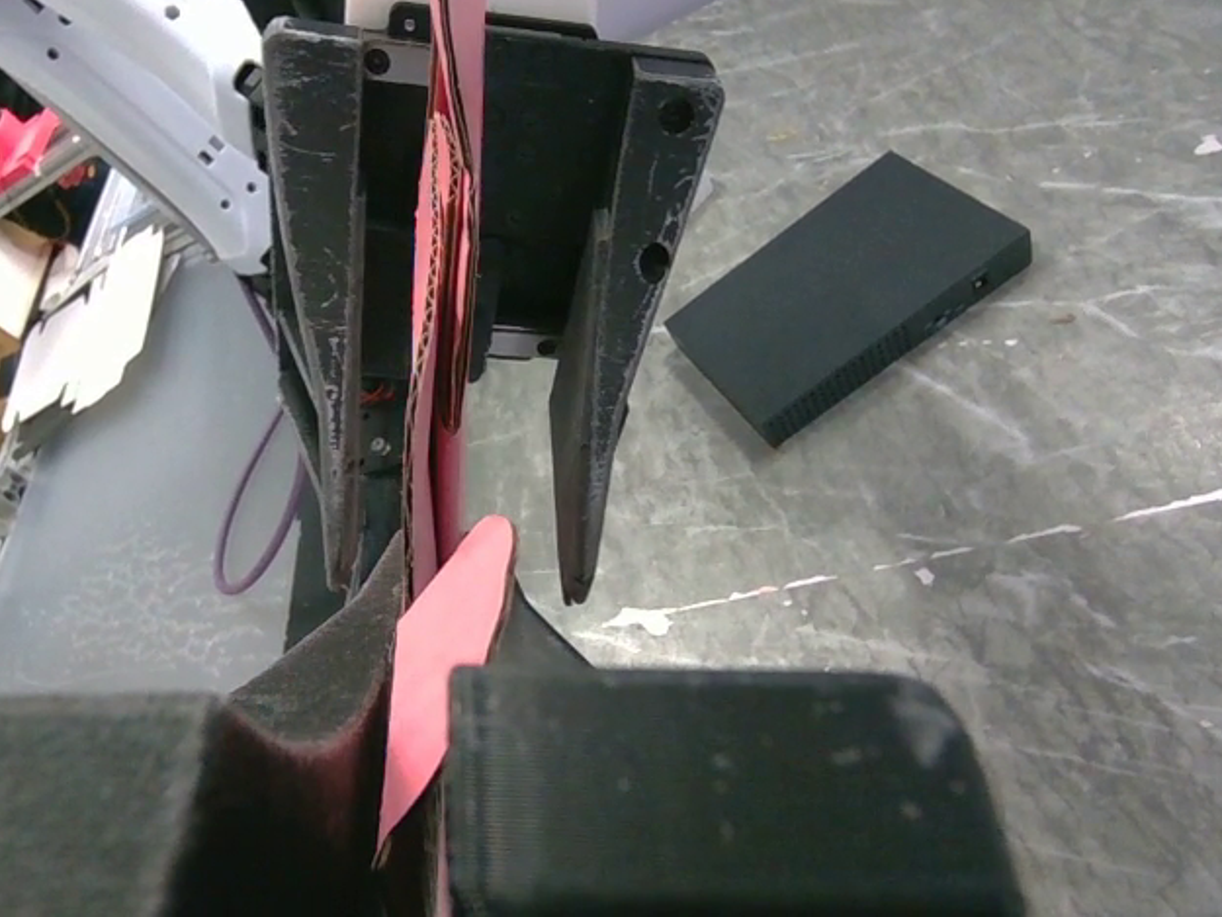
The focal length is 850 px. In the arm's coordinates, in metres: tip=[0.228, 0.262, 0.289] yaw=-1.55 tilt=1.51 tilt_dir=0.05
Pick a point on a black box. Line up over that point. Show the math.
Black box: at (902, 251)
Spot straight below the gripper: (806, 844)
Offset right in the picture ≈ 0.112 m
Offset up in the picture ≈ 0.268 m
Picture right, in the arm's axes = (cos(yaw), sin(yaw)) = (cos(-1.55), sin(-1.55)) = (0.021, -1.000)
Picture up, in the arm's axes = (-sin(yaw), cos(yaw)) = (1.000, 0.021)
Move = offset right × picture right + offset up × picture up = 0.112 × (0.021, -1.000) + 0.268 × (1.000, 0.021) = (0.270, -0.106) m
New position = tip + move = (0.228, 0.262) + (0.270, -0.106) = (0.498, 0.156) m
Distance to move = √(0.270² + (-0.106)²) = 0.290 m
Lined up before the move (within 0.02 m)? 0.290 ≥ 0.02, so no
